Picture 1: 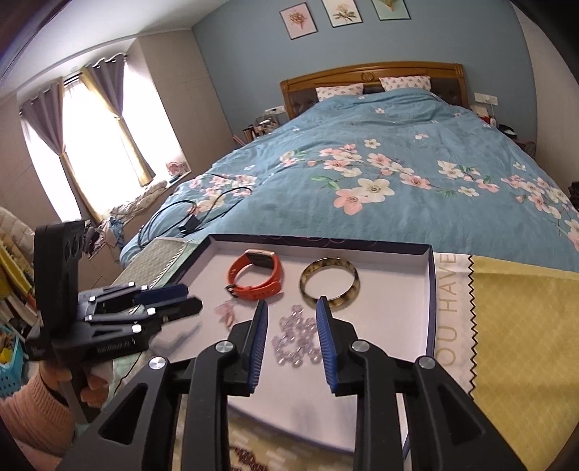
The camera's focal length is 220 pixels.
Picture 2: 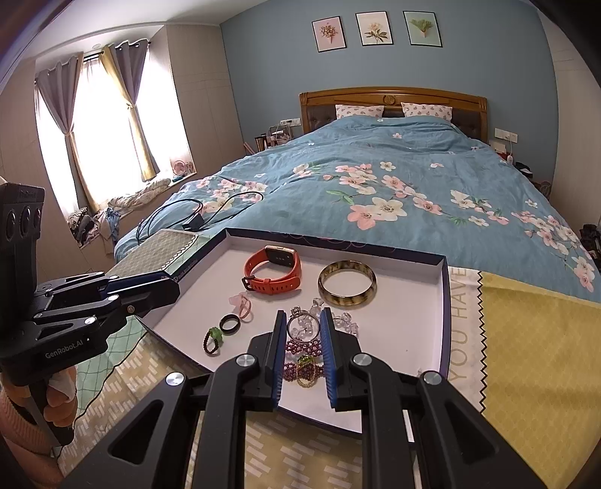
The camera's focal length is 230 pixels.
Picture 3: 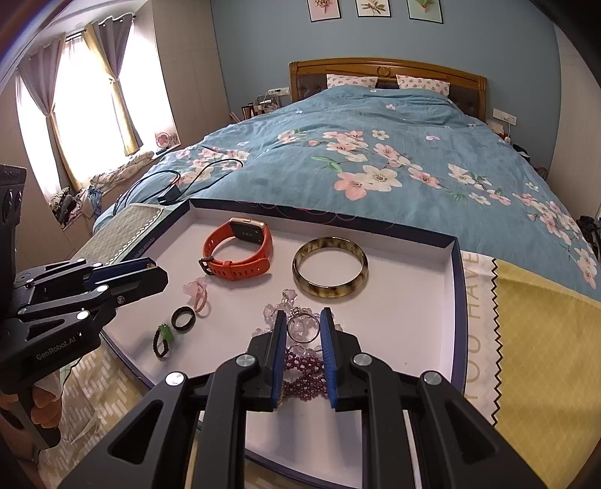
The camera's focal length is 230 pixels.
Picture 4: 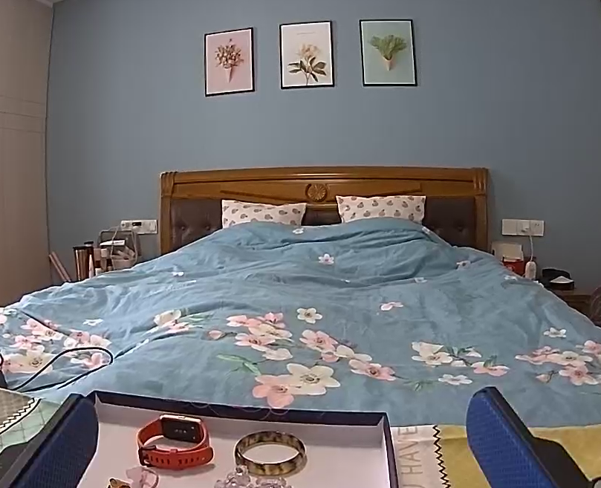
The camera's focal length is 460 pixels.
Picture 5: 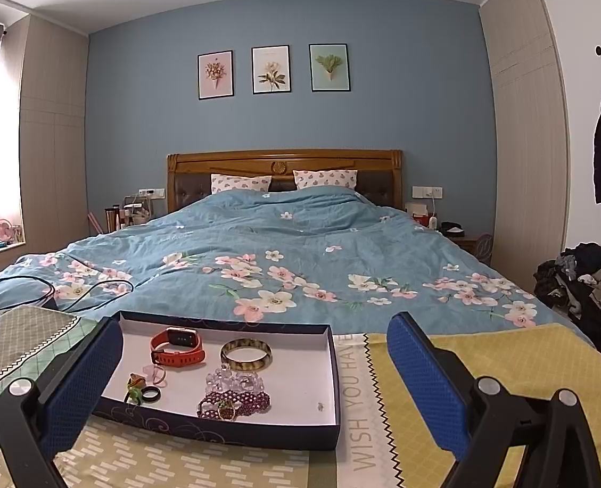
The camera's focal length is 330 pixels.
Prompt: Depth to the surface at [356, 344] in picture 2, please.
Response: I'd estimate 92mm.

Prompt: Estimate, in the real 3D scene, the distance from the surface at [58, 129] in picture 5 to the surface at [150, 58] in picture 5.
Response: Somewhere around 1022mm.

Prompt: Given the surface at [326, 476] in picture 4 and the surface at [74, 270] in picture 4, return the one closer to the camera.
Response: Going with the surface at [326, 476] in picture 4.

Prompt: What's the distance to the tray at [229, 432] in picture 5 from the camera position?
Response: Maybe 235mm.

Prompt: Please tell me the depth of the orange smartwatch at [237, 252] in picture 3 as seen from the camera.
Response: Roughly 219mm from the viewpoint.

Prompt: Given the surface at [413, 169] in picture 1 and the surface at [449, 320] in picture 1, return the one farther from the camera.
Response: Probably the surface at [413, 169] in picture 1.

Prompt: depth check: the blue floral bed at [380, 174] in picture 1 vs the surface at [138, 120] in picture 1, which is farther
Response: The surface at [138, 120] in picture 1 is more distant.

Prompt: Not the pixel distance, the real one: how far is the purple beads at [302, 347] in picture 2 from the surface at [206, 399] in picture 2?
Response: About 124mm.

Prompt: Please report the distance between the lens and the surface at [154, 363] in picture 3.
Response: The surface at [154, 363] in picture 3 sits about 140mm away.

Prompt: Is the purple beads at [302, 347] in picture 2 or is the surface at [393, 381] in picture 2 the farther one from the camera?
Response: the purple beads at [302, 347] in picture 2

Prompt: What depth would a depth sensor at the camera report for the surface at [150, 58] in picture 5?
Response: 2271mm.

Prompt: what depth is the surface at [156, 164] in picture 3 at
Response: It's about 1784mm away.

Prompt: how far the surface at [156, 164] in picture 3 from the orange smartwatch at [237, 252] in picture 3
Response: That's roughly 2276mm.

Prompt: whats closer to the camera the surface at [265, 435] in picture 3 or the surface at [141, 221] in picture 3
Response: The surface at [265, 435] in picture 3 is closer to the camera.

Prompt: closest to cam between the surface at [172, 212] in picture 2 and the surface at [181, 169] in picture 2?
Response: Pretty sure it's the surface at [172, 212] in picture 2.

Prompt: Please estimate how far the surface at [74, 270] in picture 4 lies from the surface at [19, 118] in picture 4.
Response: Just about 1082mm.

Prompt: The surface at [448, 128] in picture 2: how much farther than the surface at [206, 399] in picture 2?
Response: Around 1166mm, I think.

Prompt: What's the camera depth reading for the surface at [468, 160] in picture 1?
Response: About 530mm.

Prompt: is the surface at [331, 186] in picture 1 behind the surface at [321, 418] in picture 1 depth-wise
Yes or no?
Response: Yes

